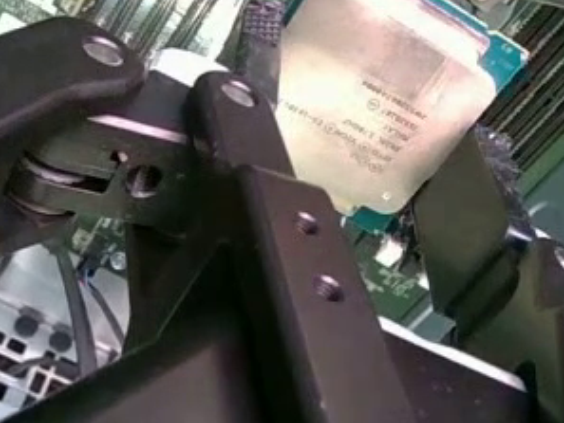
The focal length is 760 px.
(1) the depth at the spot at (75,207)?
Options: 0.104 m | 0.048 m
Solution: 0.104 m
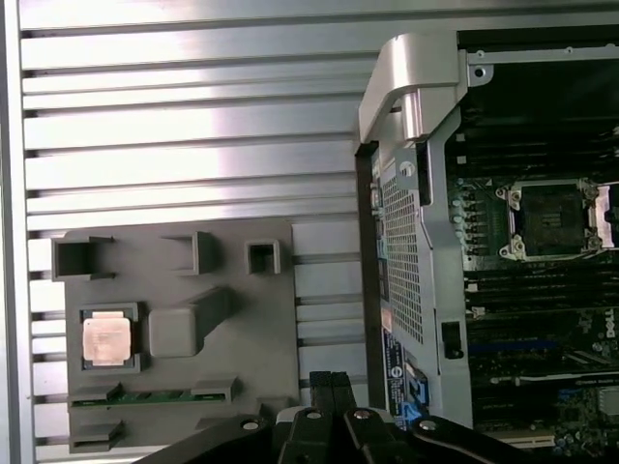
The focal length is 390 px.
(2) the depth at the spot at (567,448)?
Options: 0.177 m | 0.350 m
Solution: 0.350 m
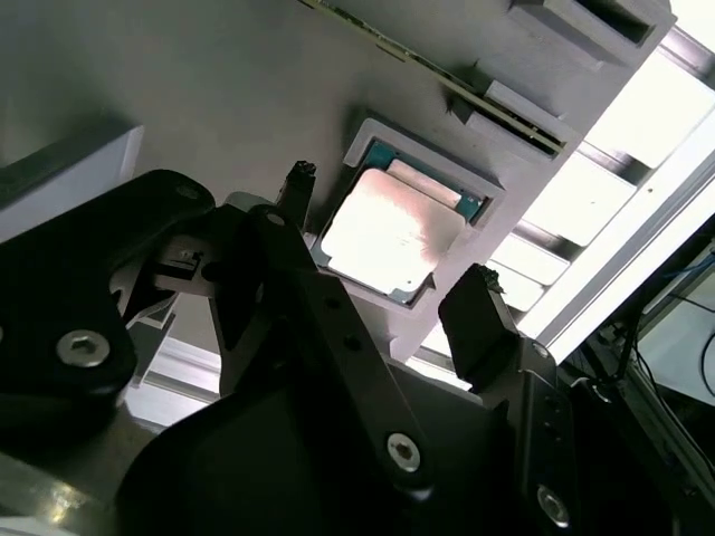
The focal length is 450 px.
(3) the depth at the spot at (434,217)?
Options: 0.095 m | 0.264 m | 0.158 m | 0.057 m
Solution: 0.158 m
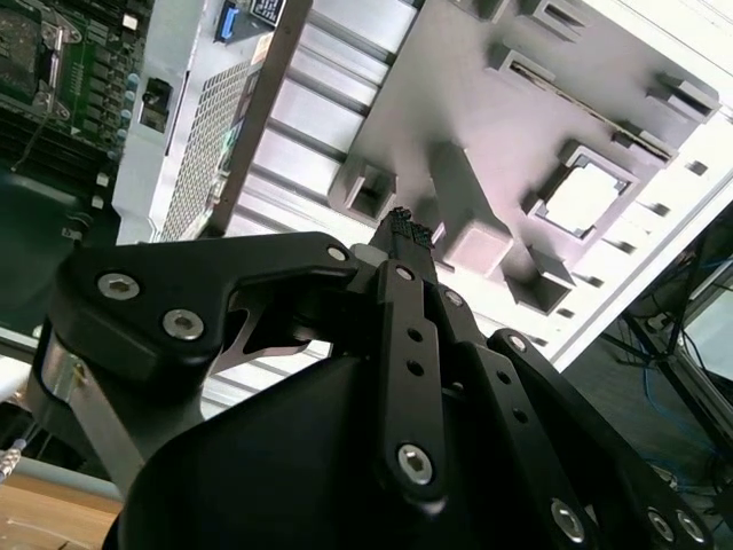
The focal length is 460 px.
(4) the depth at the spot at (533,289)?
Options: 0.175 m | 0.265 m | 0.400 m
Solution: 0.400 m
